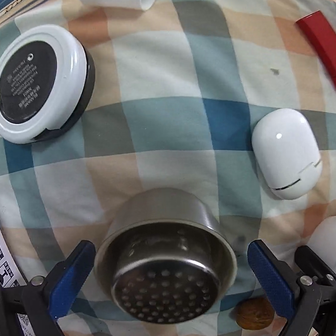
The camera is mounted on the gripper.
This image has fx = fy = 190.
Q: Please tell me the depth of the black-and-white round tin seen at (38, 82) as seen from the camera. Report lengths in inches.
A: 3 inches, roughly.
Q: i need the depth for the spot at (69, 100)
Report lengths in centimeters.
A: It's 8 centimeters away.
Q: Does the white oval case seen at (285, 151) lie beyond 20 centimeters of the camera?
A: no
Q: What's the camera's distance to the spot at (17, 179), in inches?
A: 4 inches.
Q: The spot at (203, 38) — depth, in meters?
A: I'd estimate 0.07 meters.
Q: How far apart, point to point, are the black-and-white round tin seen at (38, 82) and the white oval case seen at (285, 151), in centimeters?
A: Looks like 13 centimeters.
